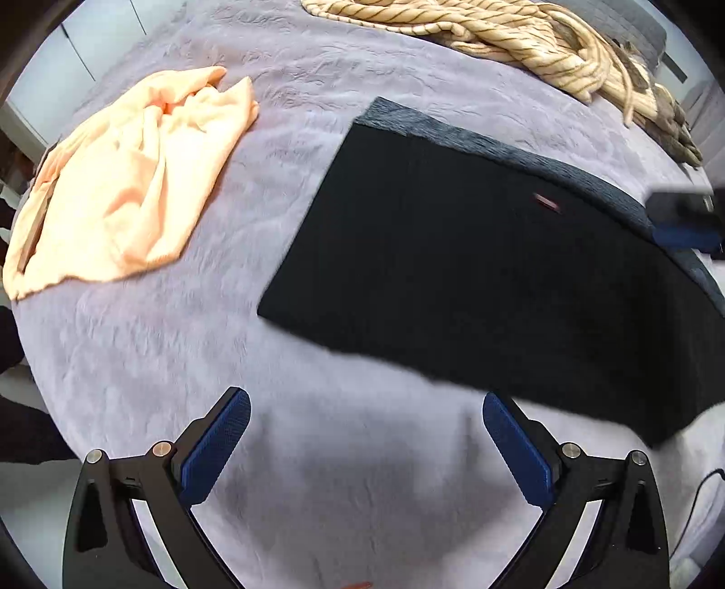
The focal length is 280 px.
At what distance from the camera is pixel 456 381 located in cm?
13.1

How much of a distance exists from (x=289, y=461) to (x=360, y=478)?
0.036 meters

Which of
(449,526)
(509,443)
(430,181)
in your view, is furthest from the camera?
(430,181)

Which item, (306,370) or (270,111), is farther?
(270,111)

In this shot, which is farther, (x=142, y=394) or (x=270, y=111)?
(x=270, y=111)

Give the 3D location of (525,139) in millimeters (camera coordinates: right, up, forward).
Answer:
(129, 130, 167)

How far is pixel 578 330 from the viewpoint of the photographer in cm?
13.4

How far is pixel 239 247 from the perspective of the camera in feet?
0.473

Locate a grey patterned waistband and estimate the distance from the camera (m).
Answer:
[498,145], 0.165 m

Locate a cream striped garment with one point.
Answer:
[520,41]

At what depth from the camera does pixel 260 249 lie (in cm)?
14.4

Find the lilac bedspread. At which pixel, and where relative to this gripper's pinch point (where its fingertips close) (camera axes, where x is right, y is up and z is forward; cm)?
(226, 344), offset (-7.0, 1.4, 0.0)

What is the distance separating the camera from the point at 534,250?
5.77 inches

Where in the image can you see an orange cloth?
[122,181]

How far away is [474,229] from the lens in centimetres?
14.9

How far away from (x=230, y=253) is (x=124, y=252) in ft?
0.285

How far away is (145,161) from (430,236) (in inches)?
8.96

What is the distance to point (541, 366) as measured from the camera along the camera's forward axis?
0.428ft

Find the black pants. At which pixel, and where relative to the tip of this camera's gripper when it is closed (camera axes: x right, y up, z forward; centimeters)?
(476, 253), offset (6.3, 6.3, 1.5)

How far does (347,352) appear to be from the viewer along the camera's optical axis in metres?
0.132

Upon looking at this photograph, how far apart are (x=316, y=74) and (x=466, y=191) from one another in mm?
175

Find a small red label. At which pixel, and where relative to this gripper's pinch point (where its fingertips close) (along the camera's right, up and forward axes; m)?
(546,203), offset (0.127, 0.104, 0.024)

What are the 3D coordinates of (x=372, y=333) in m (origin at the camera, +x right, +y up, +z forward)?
(0.004, -0.014, 0.134)
